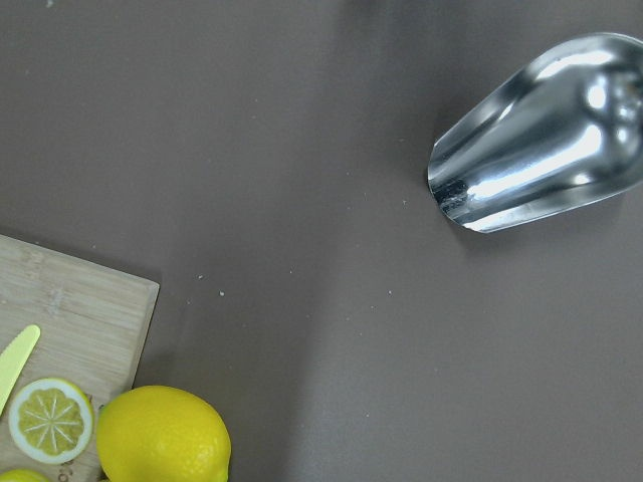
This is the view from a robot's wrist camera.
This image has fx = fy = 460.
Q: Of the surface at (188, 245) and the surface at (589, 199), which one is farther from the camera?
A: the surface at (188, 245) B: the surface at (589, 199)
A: A: the surface at (188, 245)
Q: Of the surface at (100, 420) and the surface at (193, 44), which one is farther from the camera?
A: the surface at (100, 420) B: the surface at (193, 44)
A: B: the surface at (193, 44)
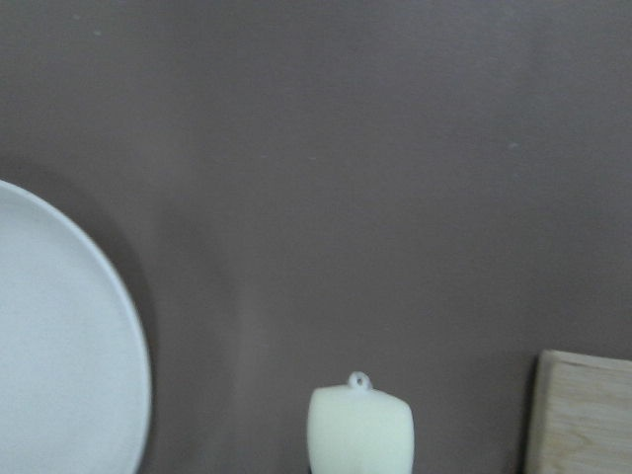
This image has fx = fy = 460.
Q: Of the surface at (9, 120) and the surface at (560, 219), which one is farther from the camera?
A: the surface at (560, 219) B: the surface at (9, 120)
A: B: the surface at (9, 120)
